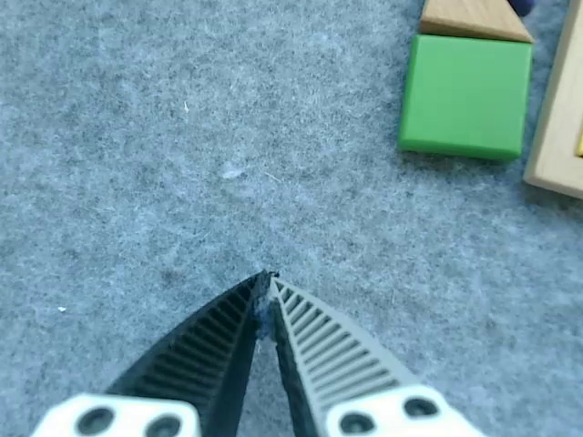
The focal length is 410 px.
Depth-wise, the spot at pixel x=49, y=128 or the green square located at x=467, y=96: which comes first?

The green square located at x=467, y=96

Depth-wise, the spot at pixel x=168, y=384 or the spot at pixel x=267, y=298: which comes first?

The spot at pixel x=168, y=384

Does the spot at pixel x=471, y=158 fall at a range of less than 5 cm from the camera? True or false?

False

Give me the direct distance from the green square located at x=467, y=96 to the spot at pixel x=272, y=220. (in centimetres) A rough figure will do.

7 cm

From this vantage point, how far off is the spot at pixel x=289, y=107 (centimetres)? A rough figure will do.

14 cm

